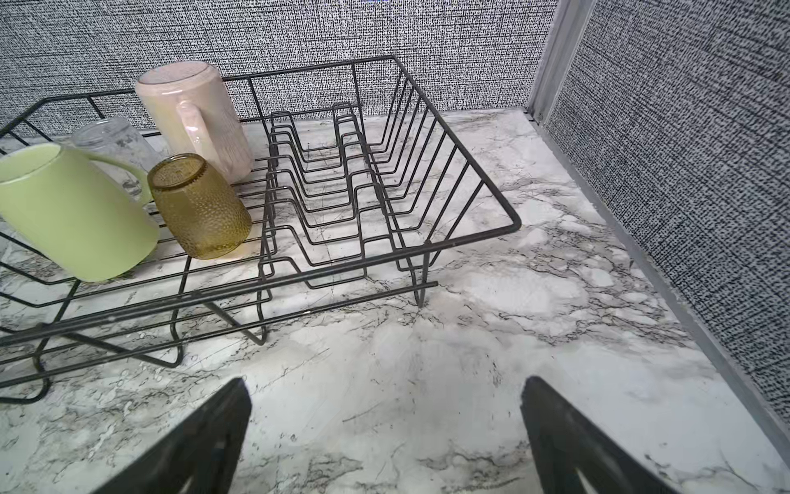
- How far must the arm move sideways so the gripper is aligned with the dish rack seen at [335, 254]? Tell me briefly.
- From here, 2.0 inches left.
- What distance separates the dish rack from the camera? Answer in a sentence.
- I'd estimate 12.6 inches.
- Relative move from jaws to the pale green mug? Answer in a sentence.
- Shift 10.3 inches left, 0.3 inches up and 6.2 inches forward.
- From this vantage point, how far off is the amber tumbler? Tell me briefly.
- About 10.0 inches.
- side-to-side offset of the amber tumbler from fingertips
Tell me briefly.
- Approximately 6.4 inches left.
